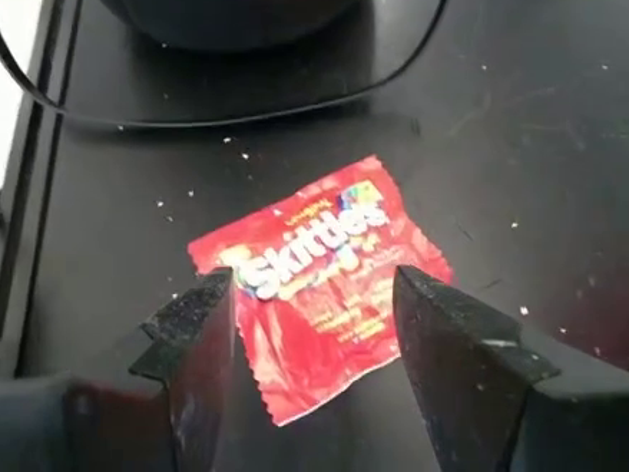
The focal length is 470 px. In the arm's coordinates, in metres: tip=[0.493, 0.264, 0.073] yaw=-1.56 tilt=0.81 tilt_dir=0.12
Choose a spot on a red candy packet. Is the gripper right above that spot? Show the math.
Red candy packet: at (315, 279)
Where the gripper would land: (320, 338)
Offset right in the image ≈ -0.001 m
Offset up in the image ≈ 0.022 m
Image right, in the arm's axes = (cos(yaw), sin(yaw)) = (cos(-1.56), sin(-1.56)) = (0.011, -1.000)
Image up, in the arm's axes = (-sin(yaw), cos(yaw)) = (1.000, 0.011)
Move = offset right * image right + offset up * image up = -0.001 * (0.011, -1.000) + 0.022 * (1.000, 0.011) = (0.022, 0.001) m
New position = tip + move = (0.493, 0.264) + (0.022, 0.001) = (0.515, 0.265) m
Length of the move = sqrt(0.022^2 + 0.001^2) = 0.022 m
Lined up (within 0.02 m)? 0.022 >= 0.02, so no
